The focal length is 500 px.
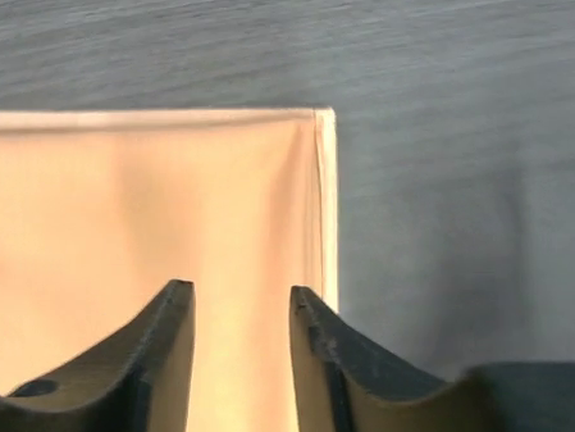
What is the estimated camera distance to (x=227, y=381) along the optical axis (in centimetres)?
24.7

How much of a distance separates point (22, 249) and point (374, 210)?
169mm

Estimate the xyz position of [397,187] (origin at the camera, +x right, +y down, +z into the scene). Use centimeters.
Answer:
(5.2, -1.3, 24.6)

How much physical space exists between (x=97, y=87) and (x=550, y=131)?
0.21 meters

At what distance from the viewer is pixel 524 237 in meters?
0.26

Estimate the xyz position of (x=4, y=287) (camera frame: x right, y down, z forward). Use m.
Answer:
(-0.136, 0.034, 0.230)

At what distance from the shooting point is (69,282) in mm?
233

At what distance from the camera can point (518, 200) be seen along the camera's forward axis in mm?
253

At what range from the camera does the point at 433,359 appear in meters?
0.26

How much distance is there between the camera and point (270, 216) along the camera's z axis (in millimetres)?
241

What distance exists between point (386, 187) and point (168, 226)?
0.346ft

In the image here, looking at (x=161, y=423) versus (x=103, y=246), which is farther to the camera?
(x=103, y=246)

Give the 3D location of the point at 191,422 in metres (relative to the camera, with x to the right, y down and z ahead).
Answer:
(-0.049, 0.105, 0.247)

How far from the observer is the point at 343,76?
0.779 feet

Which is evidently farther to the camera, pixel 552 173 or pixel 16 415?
pixel 552 173

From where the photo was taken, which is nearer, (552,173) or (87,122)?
(87,122)

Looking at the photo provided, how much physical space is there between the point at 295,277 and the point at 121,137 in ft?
0.35

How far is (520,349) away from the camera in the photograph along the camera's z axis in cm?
26.2

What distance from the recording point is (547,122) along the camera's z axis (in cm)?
25.0

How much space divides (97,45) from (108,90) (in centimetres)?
2.0

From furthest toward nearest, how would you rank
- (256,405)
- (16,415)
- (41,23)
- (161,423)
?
(256,405) > (41,23) > (161,423) > (16,415)

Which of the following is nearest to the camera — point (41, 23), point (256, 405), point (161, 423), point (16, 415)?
point (16, 415)
